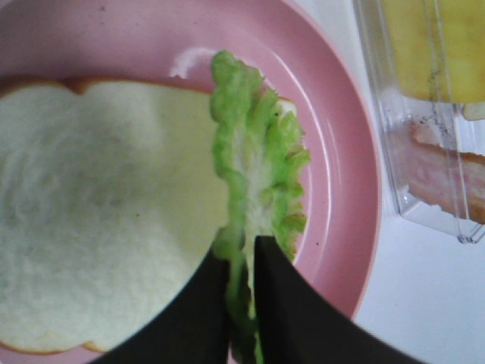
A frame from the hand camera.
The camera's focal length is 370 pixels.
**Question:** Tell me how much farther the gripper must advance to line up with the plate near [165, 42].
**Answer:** Estimated 6.2 cm.

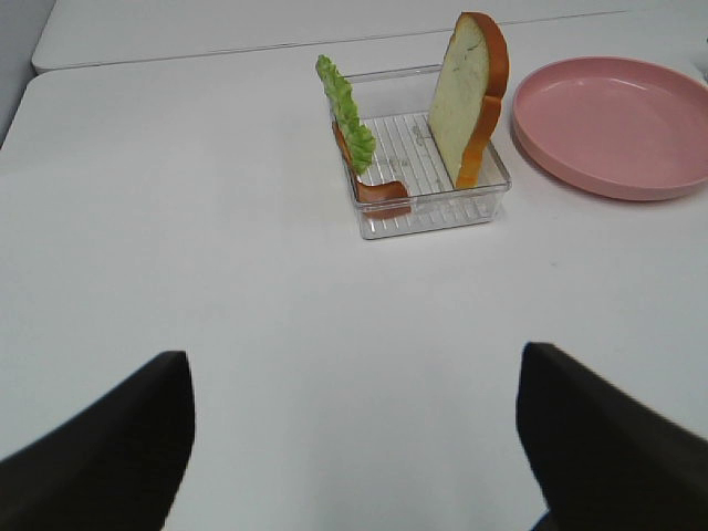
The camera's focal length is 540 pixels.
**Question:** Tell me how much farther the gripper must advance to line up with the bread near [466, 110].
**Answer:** Estimated 38.5 cm.

